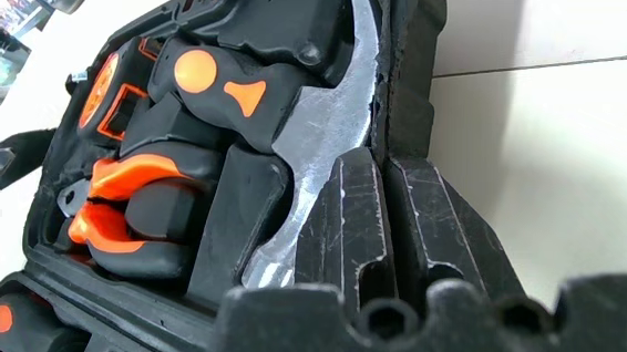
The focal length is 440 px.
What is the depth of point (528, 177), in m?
0.121
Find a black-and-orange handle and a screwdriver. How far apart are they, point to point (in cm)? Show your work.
Black-and-orange handle: at (239, 95), depth: about 14.9 cm
Screwdriver: at (36, 339), depth: about 18.3 cm
Gap across the image: about 13.8 cm
Depth gap = 18.3 - 14.9 = 3.4 cm
Straight-line distance = sqrt(gap across the image^2 + depth gap^2) = sqrt(13.8^2 + 3.4^2) = 14.2 cm
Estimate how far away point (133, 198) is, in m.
0.171
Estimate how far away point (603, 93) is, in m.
0.118
